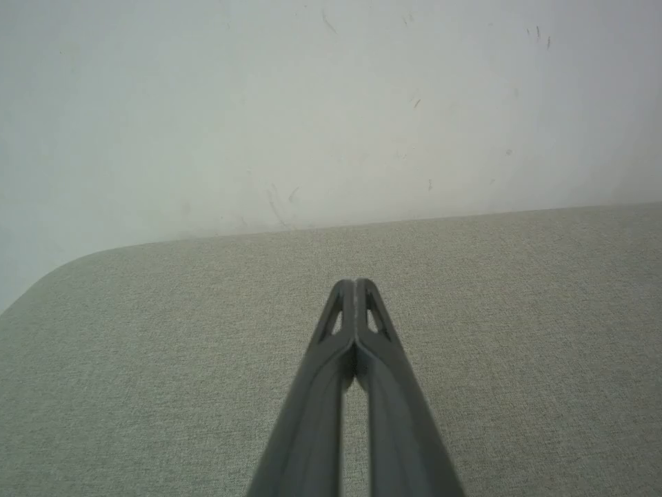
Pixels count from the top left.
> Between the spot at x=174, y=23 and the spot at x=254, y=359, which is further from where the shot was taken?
the spot at x=174, y=23
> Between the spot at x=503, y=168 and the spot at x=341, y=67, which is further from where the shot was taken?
the spot at x=503, y=168
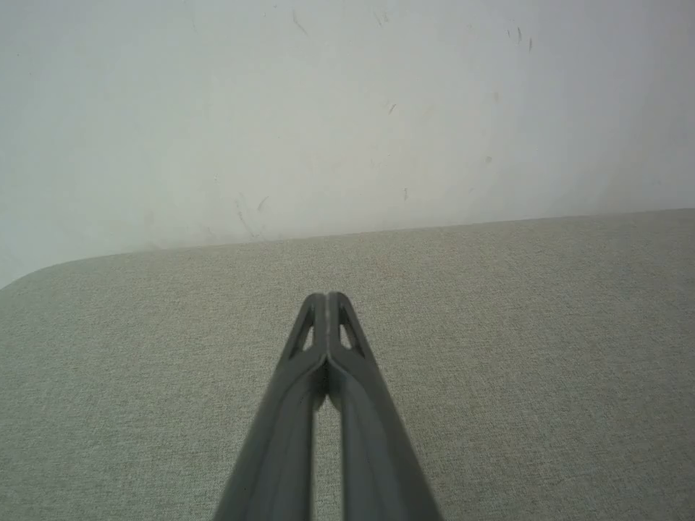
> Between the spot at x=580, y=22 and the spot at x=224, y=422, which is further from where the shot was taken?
the spot at x=580, y=22
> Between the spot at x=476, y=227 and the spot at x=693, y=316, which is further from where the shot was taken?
the spot at x=476, y=227
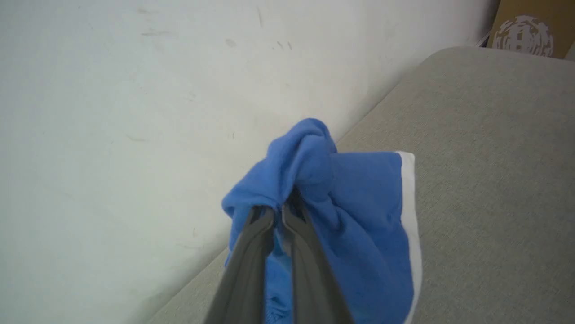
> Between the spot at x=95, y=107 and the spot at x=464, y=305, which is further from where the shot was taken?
the spot at x=95, y=107
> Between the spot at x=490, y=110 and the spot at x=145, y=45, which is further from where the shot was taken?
the spot at x=490, y=110
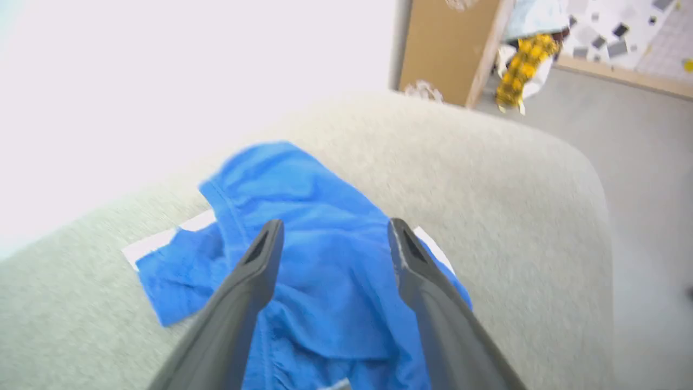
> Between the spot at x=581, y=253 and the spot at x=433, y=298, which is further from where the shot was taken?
the spot at x=581, y=253
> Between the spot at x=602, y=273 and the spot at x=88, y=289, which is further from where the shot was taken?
the spot at x=602, y=273
